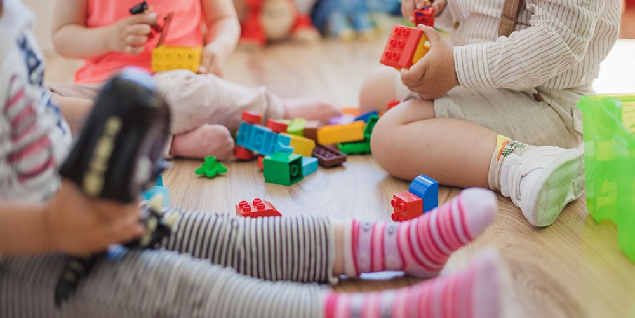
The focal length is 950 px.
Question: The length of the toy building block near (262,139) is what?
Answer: 7.0 cm

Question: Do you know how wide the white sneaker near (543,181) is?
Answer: 7.3 cm

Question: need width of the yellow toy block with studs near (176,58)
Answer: 2.9 cm

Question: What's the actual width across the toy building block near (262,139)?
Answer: 3.2 cm

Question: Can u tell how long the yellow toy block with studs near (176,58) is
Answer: 6.1 cm

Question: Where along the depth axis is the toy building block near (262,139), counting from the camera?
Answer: 116.4 cm

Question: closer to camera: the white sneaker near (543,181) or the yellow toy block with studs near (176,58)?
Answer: the white sneaker

